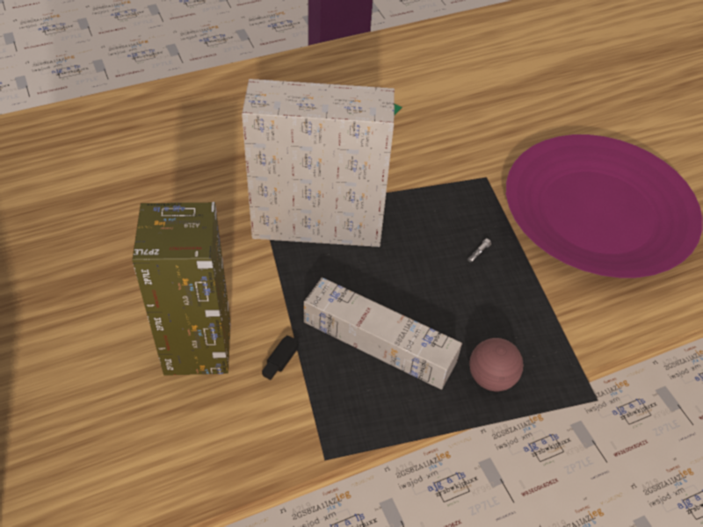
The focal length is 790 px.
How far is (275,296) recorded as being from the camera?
93.2cm

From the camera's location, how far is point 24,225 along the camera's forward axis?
38.68 inches

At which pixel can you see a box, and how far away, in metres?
(184, 286), 0.737 metres

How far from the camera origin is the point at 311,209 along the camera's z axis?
0.938 metres

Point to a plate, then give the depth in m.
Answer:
(604, 205), 1.043 m

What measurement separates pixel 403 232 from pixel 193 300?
338 mm

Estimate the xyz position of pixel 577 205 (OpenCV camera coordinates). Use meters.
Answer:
(0.297, -0.076, 1.041)

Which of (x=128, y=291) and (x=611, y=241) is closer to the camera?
(x=128, y=291)

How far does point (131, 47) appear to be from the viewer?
272.4cm

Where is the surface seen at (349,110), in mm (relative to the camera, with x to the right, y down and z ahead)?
(-2, -162, 838)

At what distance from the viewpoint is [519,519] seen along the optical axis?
5.732ft

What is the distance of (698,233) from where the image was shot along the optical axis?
39.12 inches

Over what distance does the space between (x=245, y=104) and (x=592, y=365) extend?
0.480 metres

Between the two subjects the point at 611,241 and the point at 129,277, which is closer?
the point at 129,277

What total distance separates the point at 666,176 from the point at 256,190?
0.553m

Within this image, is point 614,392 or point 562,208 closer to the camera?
point 562,208

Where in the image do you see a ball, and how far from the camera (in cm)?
(496, 364), 82.6 cm

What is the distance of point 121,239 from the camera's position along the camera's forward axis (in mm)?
976

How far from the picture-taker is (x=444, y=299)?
0.940 meters

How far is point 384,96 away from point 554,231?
306mm
